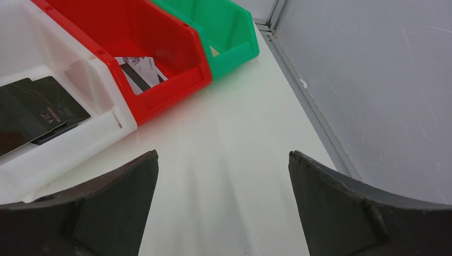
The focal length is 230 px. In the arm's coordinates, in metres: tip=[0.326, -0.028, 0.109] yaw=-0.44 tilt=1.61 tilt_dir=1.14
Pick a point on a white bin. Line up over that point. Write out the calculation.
White bin: at (41, 52)
Spot straight below the gripper: (198, 213)
Gap right in the picture: about -0.204 m
Gap up in the picture: about 0.161 m
Picture right, in the arm's axes = (cos(yaw), sin(yaw)) = (cos(-0.44), sin(-0.44)) = (0.905, -0.426)
Picture up, in the arm's axes = (-sin(yaw), cos(yaw)) = (0.426, 0.905)
Move = gap right * picture right + gap up * picture up = -0.204 * (0.905, -0.426) + 0.161 * (0.426, 0.905) = (-0.116, 0.233) m
Target = tip + move = (0.326, -0.028) + (-0.116, 0.233) = (0.210, 0.205) m
Length of the move = sqrt((-0.116)^2 + 0.233^2) = 0.260 m
Lined up already (within 0.02 m)? 0.260 >= 0.02, so no
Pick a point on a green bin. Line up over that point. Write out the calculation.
Green bin: at (220, 20)
Spot straight below the gripper: (198, 213)
Gap right in the picture: about 0.006 m
Gap up in the picture: about 0.307 m
Picture right, in the arm's axes = (cos(yaw), sin(yaw)) = (cos(-0.44), sin(-0.44)) = (0.905, -0.426)
Picture up, in the arm's axes = (-sin(yaw), cos(yaw)) = (0.426, 0.905)
Move = gap right * picture right + gap up * picture up = 0.006 * (0.905, -0.426) + 0.307 * (0.426, 0.905) = (0.136, 0.275) m
Target = tip + move = (0.326, -0.028) + (0.136, 0.275) = (0.462, 0.247) m
Length of the move = sqrt(0.136^2 + 0.275^2) = 0.307 m
Lined up already (within 0.02 m)? 0.307 >= 0.02, so no
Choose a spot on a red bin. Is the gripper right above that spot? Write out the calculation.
Red bin: at (121, 28)
Spot straight below the gripper: (198, 213)
Gap right in the picture: about -0.140 m
Gap up in the picture: about 0.255 m
Picture right, in the arm's axes = (cos(yaw), sin(yaw)) = (cos(-0.44), sin(-0.44)) = (0.905, -0.426)
Picture up, in the arm's axes = (-sin(yaw), cos(yaw)) = (0.426, 0.905)
Move = gap right * picture right + gap up * picture up = -0.140 * (0.905, -0.426) + 0.255 * (0.426, 0.905) = (-0.018, 0.290) m
Target = tip + move = (0.326, -0.028) + (-0.018, 0.290) = (0.308, 0.262) m
Length of the move = sqrt((-0.018)^2 + 0.290^2) = 0.291 m
Lined up (within 0.02 m)? 0.291 >= 0.02, so no
